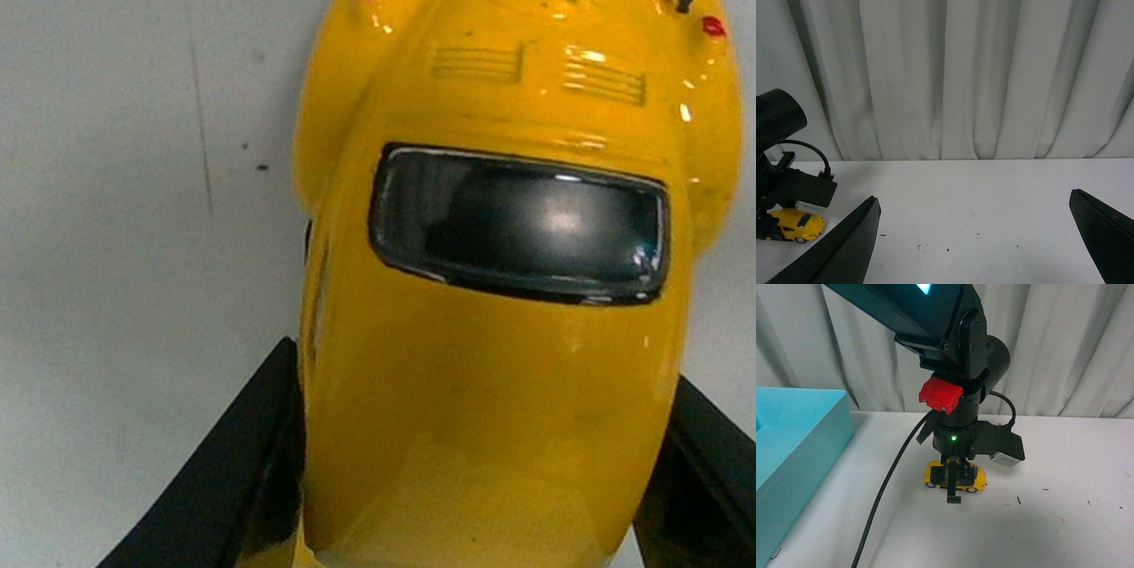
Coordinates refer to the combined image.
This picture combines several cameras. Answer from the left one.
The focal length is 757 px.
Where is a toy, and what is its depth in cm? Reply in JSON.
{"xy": [501, 287], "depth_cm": 6.8}
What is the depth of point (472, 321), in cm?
6.9
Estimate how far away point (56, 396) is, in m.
0.145
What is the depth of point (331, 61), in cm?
7.9
